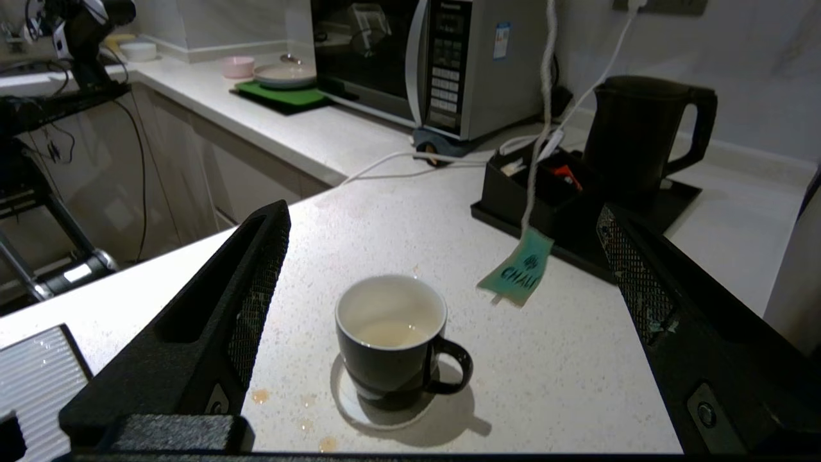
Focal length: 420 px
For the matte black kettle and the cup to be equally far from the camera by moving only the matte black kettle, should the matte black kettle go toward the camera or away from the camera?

toward the camera

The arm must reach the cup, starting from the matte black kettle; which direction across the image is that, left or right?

left

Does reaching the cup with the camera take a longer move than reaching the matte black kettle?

no

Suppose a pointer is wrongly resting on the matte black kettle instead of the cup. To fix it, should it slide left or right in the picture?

left

